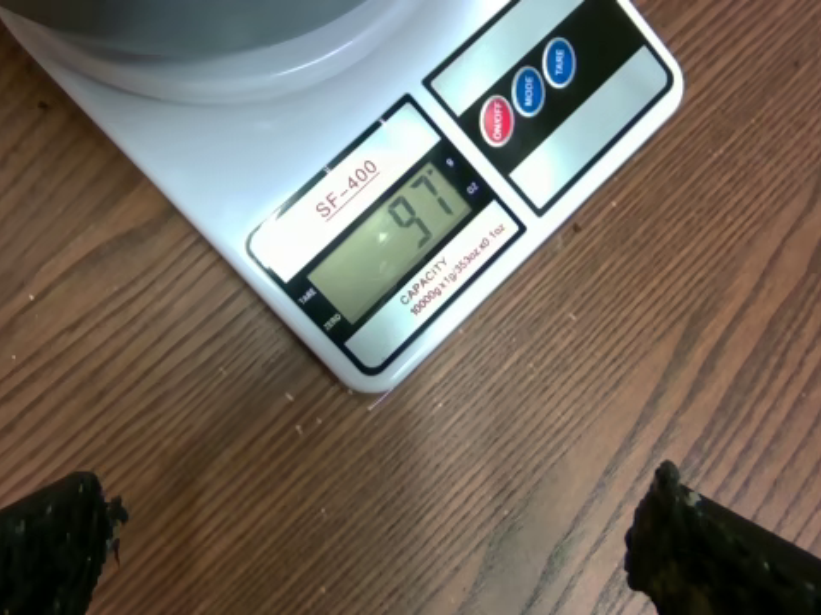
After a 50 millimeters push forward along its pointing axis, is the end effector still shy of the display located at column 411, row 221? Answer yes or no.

Yes

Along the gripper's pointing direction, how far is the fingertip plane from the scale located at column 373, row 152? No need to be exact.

4 inches

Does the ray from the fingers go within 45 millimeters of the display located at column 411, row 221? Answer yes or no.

Yes

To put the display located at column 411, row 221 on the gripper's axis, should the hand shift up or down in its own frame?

Up

